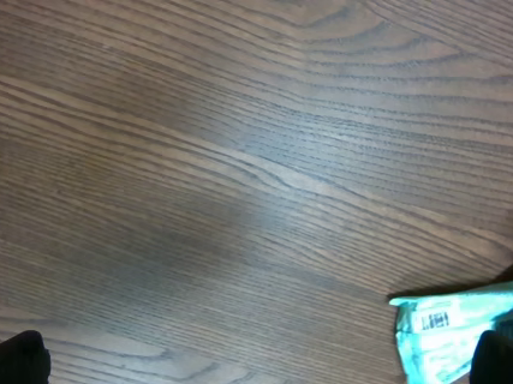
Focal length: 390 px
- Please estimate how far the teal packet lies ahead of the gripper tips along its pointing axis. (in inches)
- That'd be 7 inches.
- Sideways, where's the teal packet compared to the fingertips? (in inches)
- My estimate is 6 inches right.
